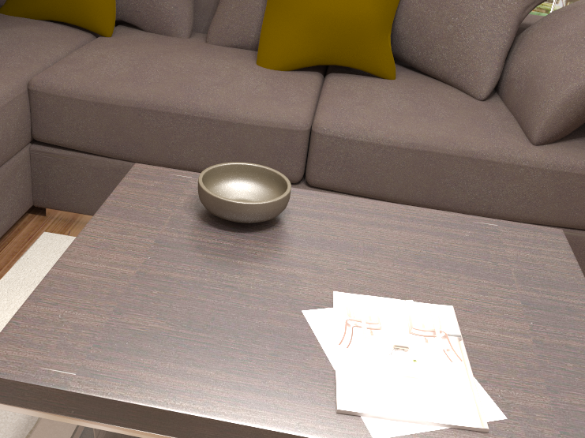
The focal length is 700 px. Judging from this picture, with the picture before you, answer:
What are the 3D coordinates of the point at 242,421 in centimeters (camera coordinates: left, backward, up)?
(8, -108, -31)

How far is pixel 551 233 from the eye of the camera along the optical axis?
177cm

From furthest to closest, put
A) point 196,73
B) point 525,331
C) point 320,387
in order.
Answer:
point 196,73 > point 525,331 > point 320,387

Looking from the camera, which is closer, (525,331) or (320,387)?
(320,387)

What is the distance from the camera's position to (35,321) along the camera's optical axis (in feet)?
4.02

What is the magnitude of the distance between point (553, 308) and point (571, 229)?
1.02 m

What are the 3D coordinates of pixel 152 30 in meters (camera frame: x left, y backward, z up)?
(0.62, -3.05, 0.83)

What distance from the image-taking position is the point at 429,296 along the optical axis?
145 cm

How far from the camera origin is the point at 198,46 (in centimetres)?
287

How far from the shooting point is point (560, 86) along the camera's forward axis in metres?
2.27

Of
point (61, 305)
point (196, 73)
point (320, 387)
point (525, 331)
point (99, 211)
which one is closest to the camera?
point (320, 387)

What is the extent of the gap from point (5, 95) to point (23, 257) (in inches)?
21.8

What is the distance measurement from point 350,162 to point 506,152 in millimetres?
497

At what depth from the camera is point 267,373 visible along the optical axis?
1.18 m

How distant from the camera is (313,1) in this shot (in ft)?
8.71

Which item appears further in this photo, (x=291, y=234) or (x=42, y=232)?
(x=42, y=232)

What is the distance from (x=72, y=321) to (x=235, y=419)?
37 cm

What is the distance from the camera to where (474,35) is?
2602mm

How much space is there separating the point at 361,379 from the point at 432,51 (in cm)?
184

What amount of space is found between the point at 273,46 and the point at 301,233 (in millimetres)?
1293

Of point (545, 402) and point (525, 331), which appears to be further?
point (525, 331)

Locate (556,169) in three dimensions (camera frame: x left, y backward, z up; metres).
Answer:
(-0.84, -2.28, 0.16)

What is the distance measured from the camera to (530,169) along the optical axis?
2.29m
